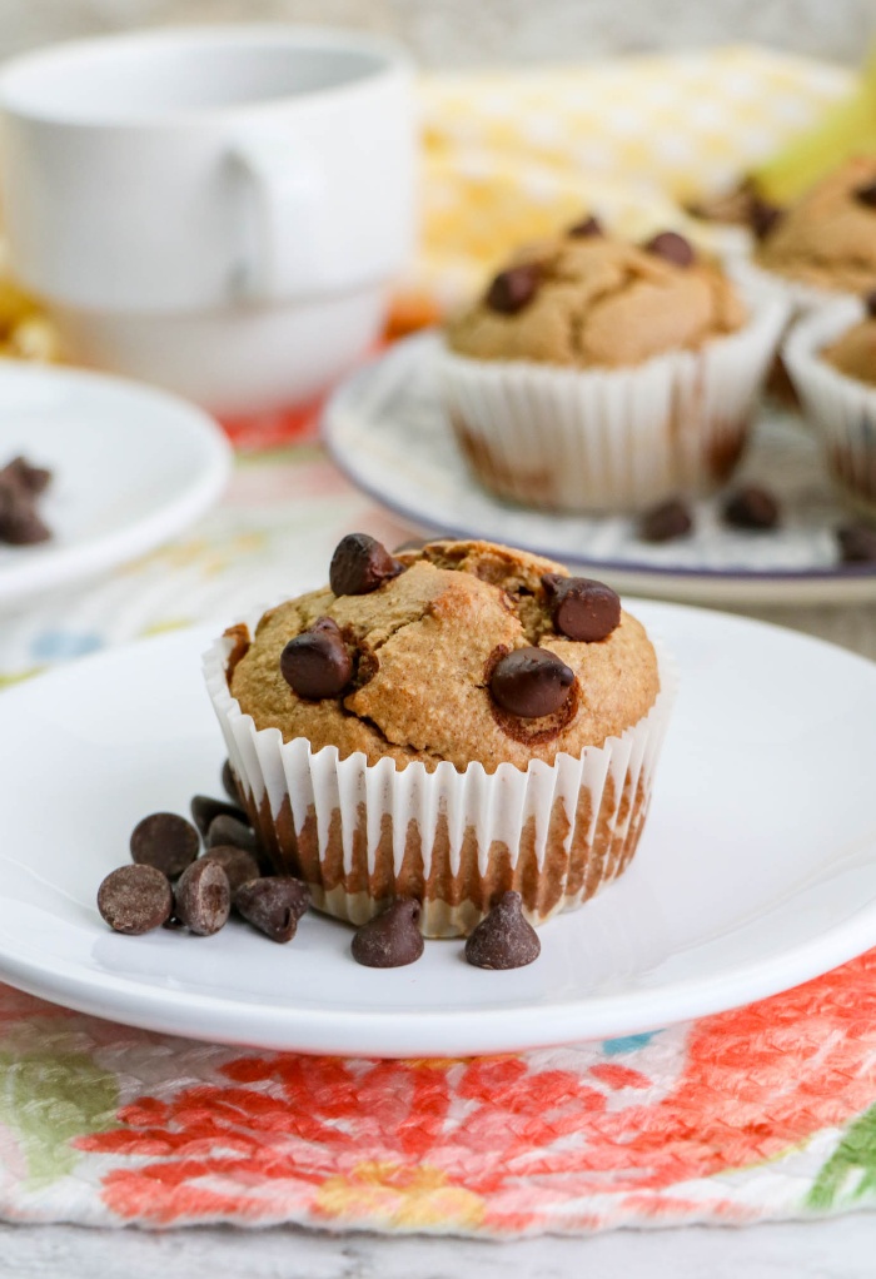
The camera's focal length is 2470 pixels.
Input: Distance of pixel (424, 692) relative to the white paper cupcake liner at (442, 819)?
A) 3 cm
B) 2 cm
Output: B
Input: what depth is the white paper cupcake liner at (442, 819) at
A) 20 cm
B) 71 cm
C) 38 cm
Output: C
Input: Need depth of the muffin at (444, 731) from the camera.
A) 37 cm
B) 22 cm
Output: A
